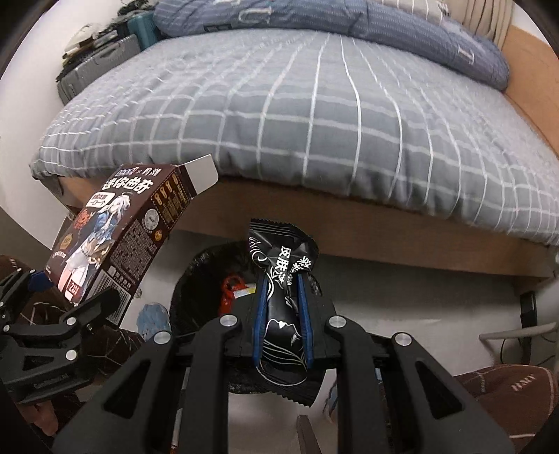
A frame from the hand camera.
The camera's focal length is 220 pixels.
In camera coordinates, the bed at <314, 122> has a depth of 0.20 metres.
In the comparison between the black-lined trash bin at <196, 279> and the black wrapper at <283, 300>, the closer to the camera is the black wrapper.
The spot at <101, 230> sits 0.12 metres from the camera.
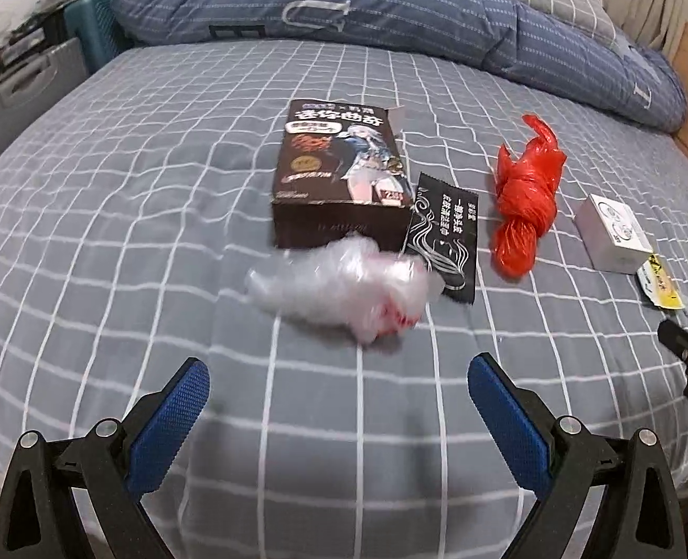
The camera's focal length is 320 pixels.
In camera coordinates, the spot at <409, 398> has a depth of 0.17 metres.
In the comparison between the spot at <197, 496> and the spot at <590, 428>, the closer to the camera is the spot at <197, 496>.
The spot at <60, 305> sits 0.18 metres from the camera.
